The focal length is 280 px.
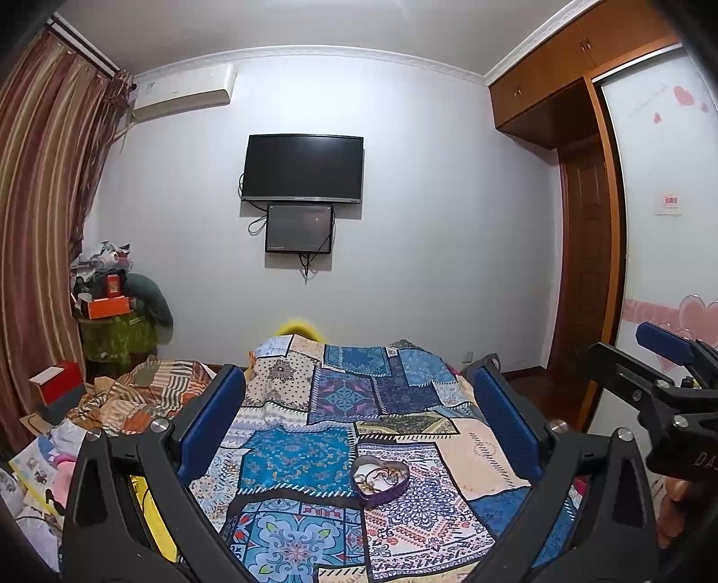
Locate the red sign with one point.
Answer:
(668, 202)

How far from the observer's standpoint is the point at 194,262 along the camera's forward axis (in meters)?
1.546

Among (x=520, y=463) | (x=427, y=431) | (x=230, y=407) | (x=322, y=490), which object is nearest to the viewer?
(x=520, y=463)

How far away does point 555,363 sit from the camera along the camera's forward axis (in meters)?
1.827

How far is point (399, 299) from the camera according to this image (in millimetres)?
1763

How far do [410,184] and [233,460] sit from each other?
1.716 metres

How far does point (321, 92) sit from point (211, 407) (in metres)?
2.001

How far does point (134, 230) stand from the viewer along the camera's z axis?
1441 millimetres

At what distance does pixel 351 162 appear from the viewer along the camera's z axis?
1545 mm

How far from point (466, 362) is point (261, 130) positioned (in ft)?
7.122

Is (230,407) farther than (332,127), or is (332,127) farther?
(332,127)

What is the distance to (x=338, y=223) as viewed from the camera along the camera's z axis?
1649 mm

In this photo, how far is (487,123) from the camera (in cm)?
169.9

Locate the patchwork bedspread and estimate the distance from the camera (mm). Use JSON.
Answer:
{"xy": [286, 457], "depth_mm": 433}

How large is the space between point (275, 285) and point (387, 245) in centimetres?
73.8

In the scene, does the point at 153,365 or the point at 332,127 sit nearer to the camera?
the point at 153,365

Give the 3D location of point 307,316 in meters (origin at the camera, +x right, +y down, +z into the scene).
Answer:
(-0.326, 0.174, 1.694)

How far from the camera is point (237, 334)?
163.9 centimetres

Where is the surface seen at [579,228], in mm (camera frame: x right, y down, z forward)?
(1715, -472, 1612)

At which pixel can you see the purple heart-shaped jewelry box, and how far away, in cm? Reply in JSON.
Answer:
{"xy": [379, 480], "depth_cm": 37.3}
